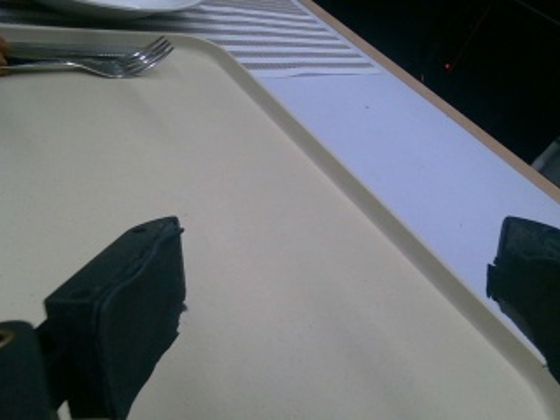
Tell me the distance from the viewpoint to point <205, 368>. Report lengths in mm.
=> 153 mm.
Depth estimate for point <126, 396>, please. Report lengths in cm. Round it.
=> 7 cm.
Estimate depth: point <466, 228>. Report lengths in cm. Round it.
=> 28 cm.
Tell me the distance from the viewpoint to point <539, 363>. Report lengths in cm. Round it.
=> 19 cm.
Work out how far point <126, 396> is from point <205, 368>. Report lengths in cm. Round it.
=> 9 cm.
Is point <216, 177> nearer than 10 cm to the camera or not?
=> No.
